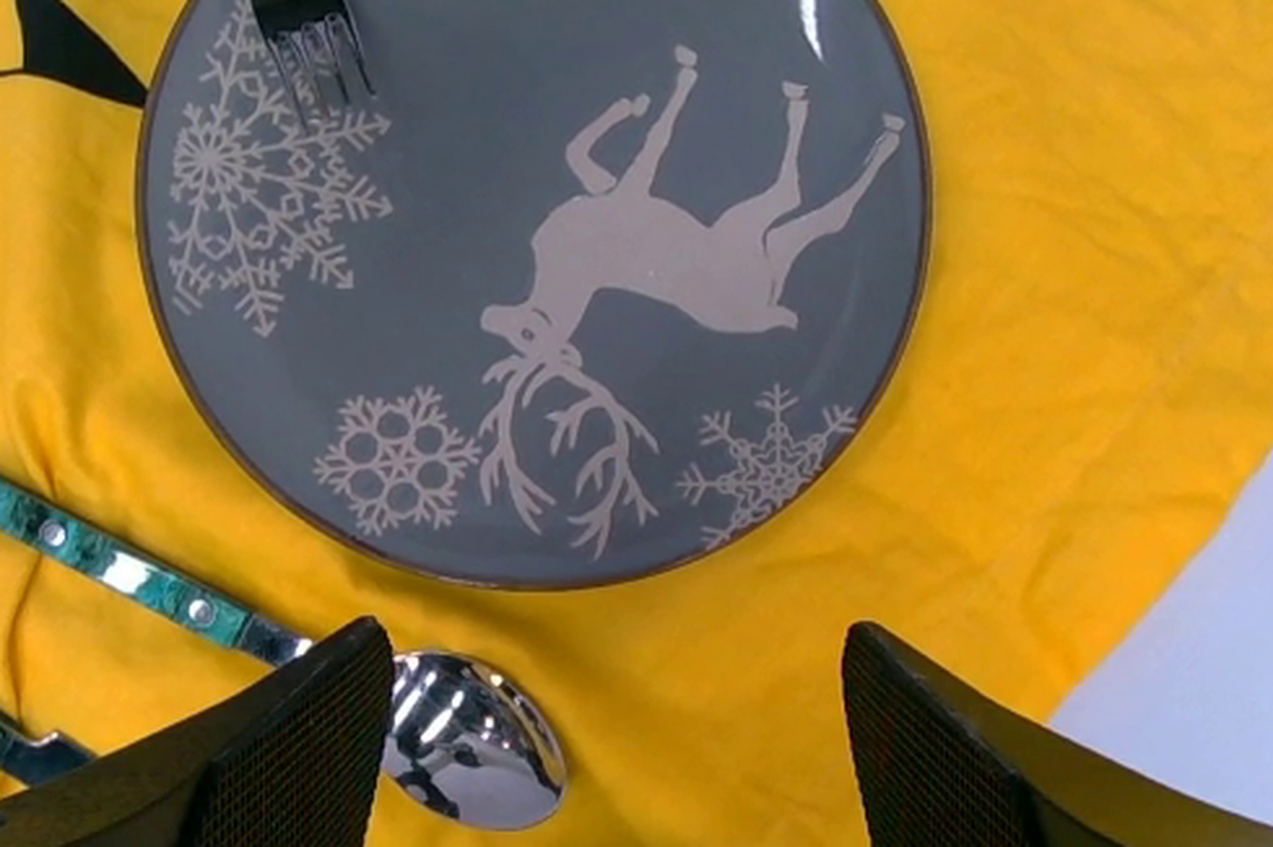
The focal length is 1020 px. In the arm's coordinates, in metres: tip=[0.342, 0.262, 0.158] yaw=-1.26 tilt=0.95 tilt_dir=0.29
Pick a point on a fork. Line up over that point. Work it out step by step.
Fork: pixel (300, 6)
Where the gripper would land: (604, 618)
Error right in the picture ≈ -0.085 m
Error up in the picture ≈ 0.165 m
Picture right, in the arm's axes = (cos(yaw), sin(yaw)) = (cos(-1.26), sin(-1.26)) = (0.306, -0.952)
Picture up, in the arm's axes = (-sin(yaw), cos(yaw)) = (0.952, 0.306)
Move = error right × picture right + error up × picture up = -0.085 × (0.306, -0.952) + 0.165 × (0.952, 0.306) = (0.131, 0.131) m
New position = tip + move = (0.342, 0.262) + (0.131, 0.131) = (0.473, 0.393) m
Distance to move = √(0.131² + 0.131²) = 0.185 m
Lined up already (within 0.02 m)? 0.185 ≥ 0.02, so no
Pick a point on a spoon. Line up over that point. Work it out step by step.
Spoon: pixel (474, 752)
Where the gripper would land: (604, 618)
Error right in the picture ≈ -0.034 m
Error up in the picture ≈ -0.034 m
Picture right, in the arm's axes = (cos(yaw), sin(yaw)) = (cos(-1.26), sin(-1.26)) = (0.306, -0.952)
Picture up, in the arm's axes = (-sin(yaw), cos(yaw)) = (0.952, 0.306)
Move = error right × picture right + error up × picture up = -0.034 × (0.306, -0.952) + (-0.034) × (0.952, 0.306) = (-0.043, 0.022) m
New position = tip + move = (0.342, 0.262) + (-0.043, 0.022) = (0.299, 0.284) m
Distance to move = √((-0.043)² + 0.022²) = 0.048 m
Lined up already (within 0.02 m)? 0.048 ≥ 0.02, so no
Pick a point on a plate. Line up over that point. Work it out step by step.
Plate: pixel (541, 318)
Where the gripper would land: (604, 618)
Error right in the picture ≈ -0.018 m
Error up in the picture ≈ 0.084 m
Picture right, in the arm's axes = (cos(yaw), sin(yaw)) = (cos(-1.26), sin(-1.26)) = (0.306, -0.952)
Picture up, in the arm's axes = (-sin(yaw), cos(yaw)) = (0.952, 0.306)
Move = error right × picture right + error up × picture up = -0.018 × (0.306, -0.952) + 0.084 × (0.952, 0.306) = (0.074, 0.043) m
New position = tip + move = (0.342, 0.262) + (0.074, 0.043) = (0.416, 0.305) m
Distance to move = √(0.074² + 0.043²) = 0.086 m
Lined up already (within 0.02 m)? 0.086 ≥ 0.02, so no
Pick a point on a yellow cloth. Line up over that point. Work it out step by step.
Yellow cloth: pixel (1188, 97)
Where the gripper would land: (604, 618)
Error right in the picture ≈ 0.169 m
Error up in the picture ≈ 0.154 m
Picture right, in the arm's axes = (cos(yaw), sin(yaw)) = (cos(-1.26), sin(-1.26)) = (0.306, -0.952)
Picture up, in the arm's axes = (-sin(yaw), cos(yaw)) = (0.952, 0.306)
Move = error right × picture right + error up × picture up = 0.169 × (0.306, -0.952) + 0.154 × (0.952, 0.306) = (0.198, -0.114) m
New position = tip + move = (0.342, 0.262) + (0.198, -0.114) = (0.540, 0.148) m
Distance to move = √(0.198² + (-0.114)²) = 0.228 m
Lined up already (within 0.02 m)? 0.228 ≥ 0.02, so no
